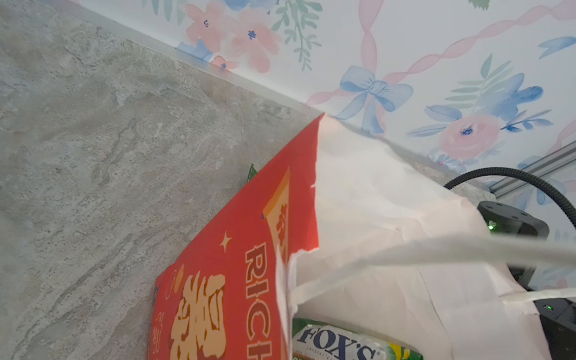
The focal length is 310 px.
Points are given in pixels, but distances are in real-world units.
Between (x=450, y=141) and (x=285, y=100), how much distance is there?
1.312 feet

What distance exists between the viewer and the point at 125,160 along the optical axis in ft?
1.209

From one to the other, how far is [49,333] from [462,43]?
2.121ft

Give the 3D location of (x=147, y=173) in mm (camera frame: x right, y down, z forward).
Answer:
(-165, -5, 374)

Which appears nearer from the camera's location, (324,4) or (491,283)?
(491,283)

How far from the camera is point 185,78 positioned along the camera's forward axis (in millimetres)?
471

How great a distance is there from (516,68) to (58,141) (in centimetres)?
70.1

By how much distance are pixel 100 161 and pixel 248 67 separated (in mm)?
284

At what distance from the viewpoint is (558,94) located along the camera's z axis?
61.1 cm

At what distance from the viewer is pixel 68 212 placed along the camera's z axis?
0.314 m

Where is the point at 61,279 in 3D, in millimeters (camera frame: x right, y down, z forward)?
(-208, 87, 284)

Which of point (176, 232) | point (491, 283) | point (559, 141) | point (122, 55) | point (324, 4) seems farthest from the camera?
point (559, 141)

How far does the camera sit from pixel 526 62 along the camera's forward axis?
0.556 metres

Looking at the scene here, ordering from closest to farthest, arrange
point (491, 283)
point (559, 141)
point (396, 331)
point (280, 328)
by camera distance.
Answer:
point (280, 328) < point (491, 283) < point (396, 331) < point (559, 141)

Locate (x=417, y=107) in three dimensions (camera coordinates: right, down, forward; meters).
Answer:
(0.259, -0.131, 0.629)

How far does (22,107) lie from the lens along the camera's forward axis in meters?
0.342

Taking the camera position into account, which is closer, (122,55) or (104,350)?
(104,350)

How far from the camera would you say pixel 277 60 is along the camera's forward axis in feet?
1.761

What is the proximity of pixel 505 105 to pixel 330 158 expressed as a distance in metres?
0.648

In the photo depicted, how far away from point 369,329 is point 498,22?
0.494 m

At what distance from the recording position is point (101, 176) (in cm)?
34.7

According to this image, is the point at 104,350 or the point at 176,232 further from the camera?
the point at 176,232

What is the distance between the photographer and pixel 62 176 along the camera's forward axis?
0.327 m
